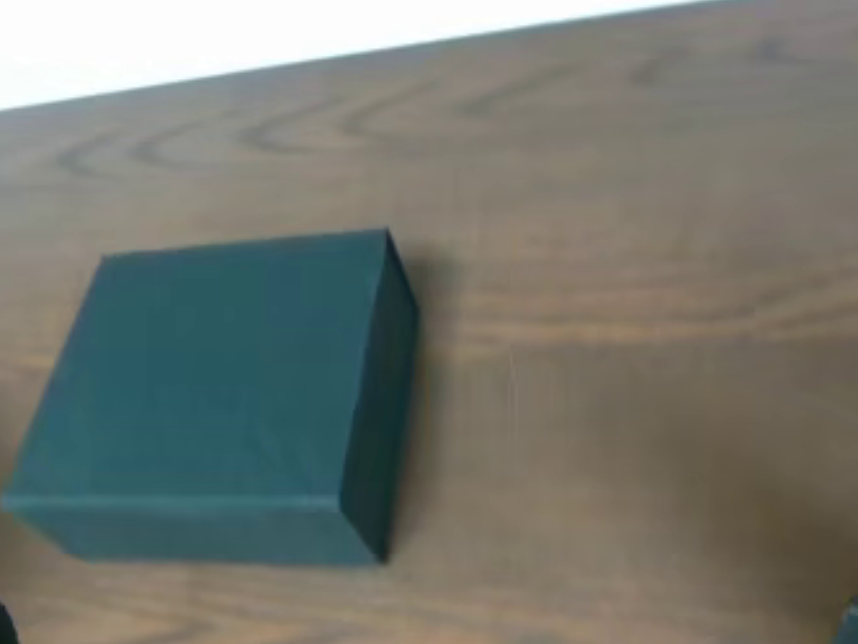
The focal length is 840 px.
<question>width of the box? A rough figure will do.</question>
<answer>21 centimeters</answer>
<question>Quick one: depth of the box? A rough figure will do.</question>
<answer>44 centimeters</answer>
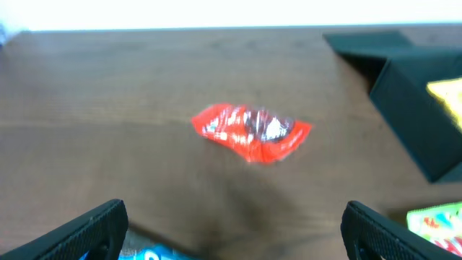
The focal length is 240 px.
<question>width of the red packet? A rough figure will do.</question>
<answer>7 centimeters</answer>
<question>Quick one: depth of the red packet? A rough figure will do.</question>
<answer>32 centimeters</answer>
